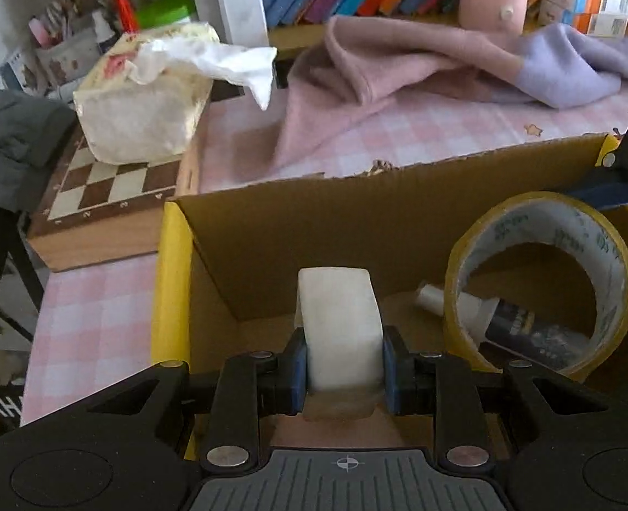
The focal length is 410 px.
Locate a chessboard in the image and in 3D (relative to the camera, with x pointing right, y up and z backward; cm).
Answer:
(113, 183), at (-16.6, 5.7, -30.4)

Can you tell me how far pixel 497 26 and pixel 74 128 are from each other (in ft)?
1.69

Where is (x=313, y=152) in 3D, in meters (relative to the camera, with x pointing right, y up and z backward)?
(-0.001, 0.093, -0.364)

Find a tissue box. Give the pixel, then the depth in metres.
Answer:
(146,100), 0.261 metres

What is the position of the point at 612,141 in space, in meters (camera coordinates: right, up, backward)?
(0.160, 0.061, -0.171)

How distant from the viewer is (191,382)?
94mm

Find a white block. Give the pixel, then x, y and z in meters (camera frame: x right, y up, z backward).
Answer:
[340, 331], at (0.009, -0.025, -0.133)

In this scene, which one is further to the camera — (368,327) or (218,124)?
(218,124)

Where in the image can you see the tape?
(541, 281)

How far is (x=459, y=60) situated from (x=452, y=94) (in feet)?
0.15

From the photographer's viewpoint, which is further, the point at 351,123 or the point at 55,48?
the point at 55,48

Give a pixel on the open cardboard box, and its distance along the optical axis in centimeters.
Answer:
(294, 237), 20.5 centimeters

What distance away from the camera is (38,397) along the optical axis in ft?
0.81

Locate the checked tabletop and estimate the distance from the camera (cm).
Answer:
[91, 325], 28.2 cm

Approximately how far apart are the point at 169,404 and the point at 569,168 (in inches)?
8.38

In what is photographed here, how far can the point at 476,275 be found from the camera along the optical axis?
0.26m

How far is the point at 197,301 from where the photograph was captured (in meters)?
0.18

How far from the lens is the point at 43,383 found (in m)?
0.26

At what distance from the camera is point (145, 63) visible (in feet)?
0.81

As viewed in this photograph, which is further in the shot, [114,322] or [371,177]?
[114,322]

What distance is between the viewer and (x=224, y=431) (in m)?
0.07

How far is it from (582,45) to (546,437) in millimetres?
487

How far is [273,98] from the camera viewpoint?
1.388ft
